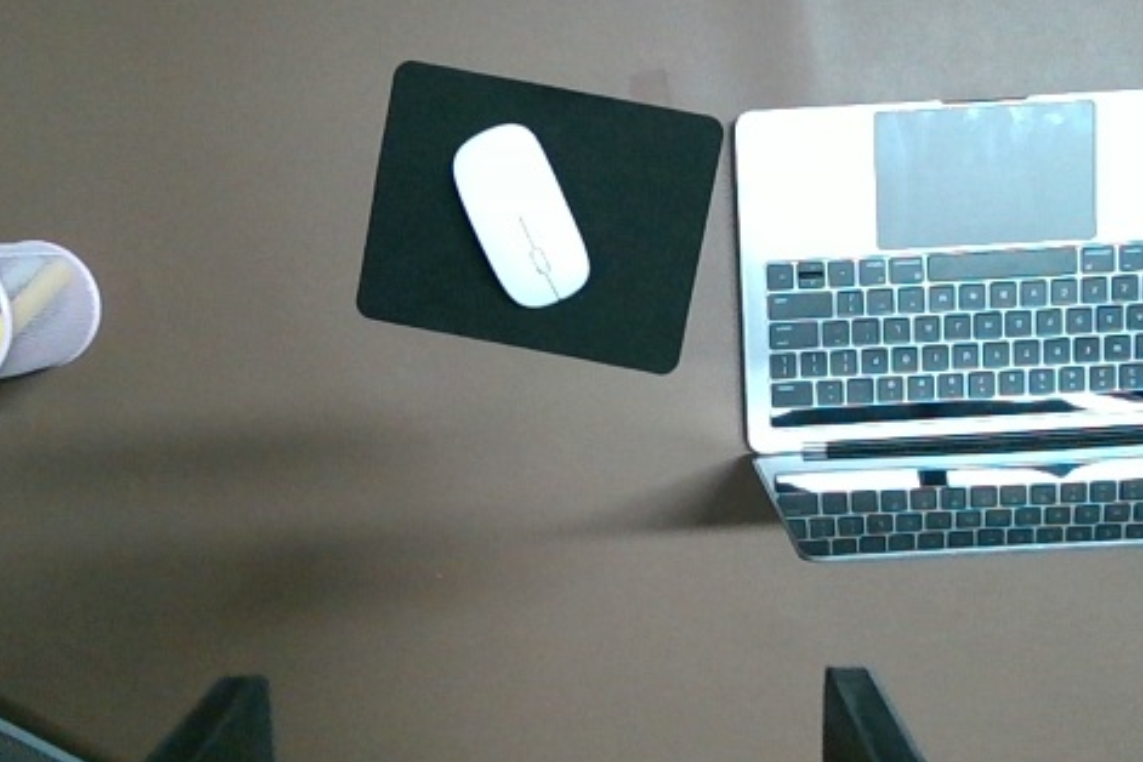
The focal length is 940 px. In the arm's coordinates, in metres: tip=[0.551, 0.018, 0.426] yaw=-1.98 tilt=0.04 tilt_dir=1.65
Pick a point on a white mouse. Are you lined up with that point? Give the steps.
White mouse: at (510, 192)
Spot straight below the gripper: (623, 362)
Offset right in the picture: about -0.065 m
Offset up in the picture: about 0.106 m
Picture right, in the arm's axes = (cos(yaw), sin(yaw)) = (cos(-1.98), sin(-1.98)) = (-0.398, -0.917)
Picture up, in the arm's axes = (-sin(yaw), cos(yaw)) = (0.917, -0.398)
Move = offset right * picture right + offset up * picture up = -0.065 * (-0.398, -0.917) + 0.106 * (0.917, -0.398) = (0.123, 0.017) m
Goal = tip + move = (0.551, 0.018) + (0.123, 0.017) = (0.674, 0.035) m
Length of the move = sqrt(0.123^2 + 0.017^2) = 0.124 m
Lined up (within 0.02 m)? 0.124 >= 0.02, so no
